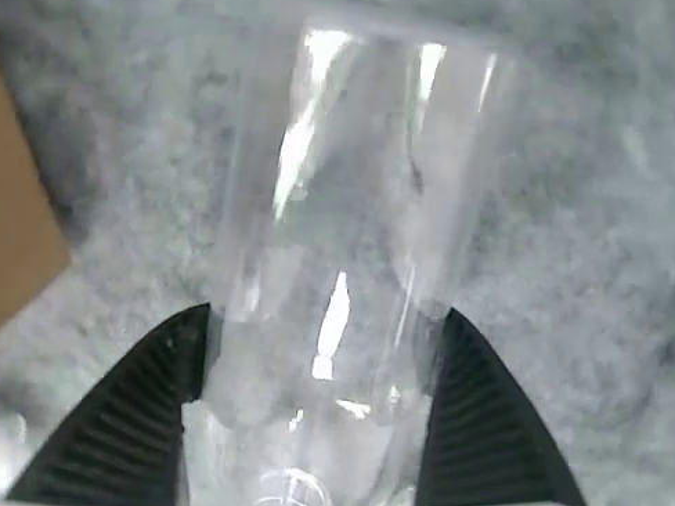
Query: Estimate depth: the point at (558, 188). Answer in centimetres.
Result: Depth: 13 centimetres.
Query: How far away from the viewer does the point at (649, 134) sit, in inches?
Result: Maybe 5 inches.
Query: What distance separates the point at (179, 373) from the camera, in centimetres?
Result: I'd say 11 centimetres.
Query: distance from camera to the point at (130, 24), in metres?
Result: Looks like 0.12 metres.
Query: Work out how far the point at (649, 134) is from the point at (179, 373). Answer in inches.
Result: 4 inches
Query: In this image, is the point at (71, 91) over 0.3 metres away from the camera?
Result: No
